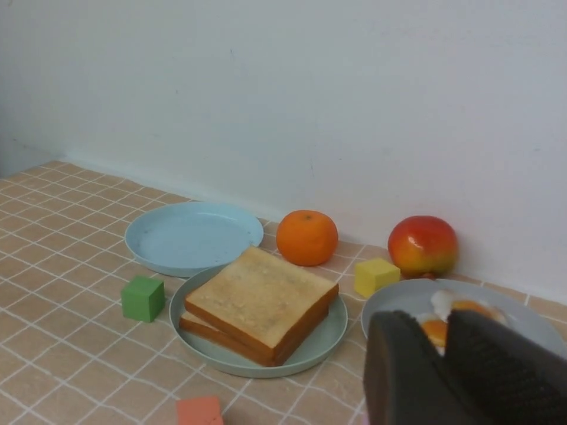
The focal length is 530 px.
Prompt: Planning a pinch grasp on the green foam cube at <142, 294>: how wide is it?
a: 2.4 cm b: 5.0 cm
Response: b

